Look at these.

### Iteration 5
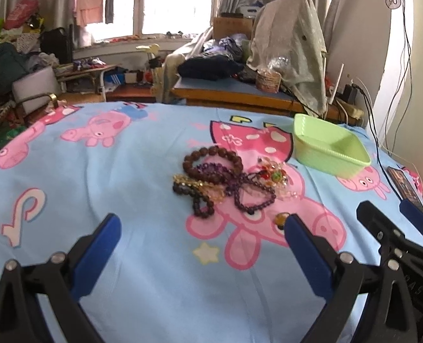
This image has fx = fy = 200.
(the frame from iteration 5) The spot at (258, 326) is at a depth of fourteen centimetres.

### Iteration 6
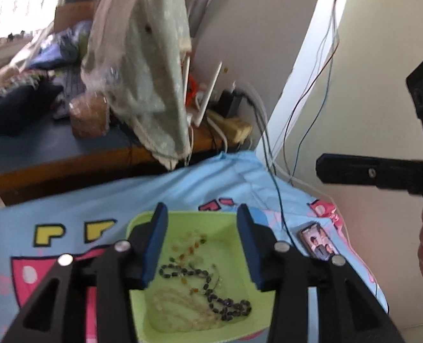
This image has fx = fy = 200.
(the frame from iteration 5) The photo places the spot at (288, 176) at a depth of thirty-one centimetres.
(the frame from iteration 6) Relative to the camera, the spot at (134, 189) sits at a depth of thirty-two centimetres.
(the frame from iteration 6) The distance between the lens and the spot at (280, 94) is forty-one centimetres.
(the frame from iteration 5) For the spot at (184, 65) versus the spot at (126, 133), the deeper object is the spot at (184, 65).
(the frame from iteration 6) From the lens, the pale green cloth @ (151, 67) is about twenty-eight centimetres away.
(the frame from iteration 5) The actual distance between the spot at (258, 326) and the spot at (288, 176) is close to twenty-four centimetres.
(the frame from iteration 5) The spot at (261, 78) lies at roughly fifty-eight centimetres from the camera.
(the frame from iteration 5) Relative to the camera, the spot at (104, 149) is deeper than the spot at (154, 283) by sixteen centimetres.
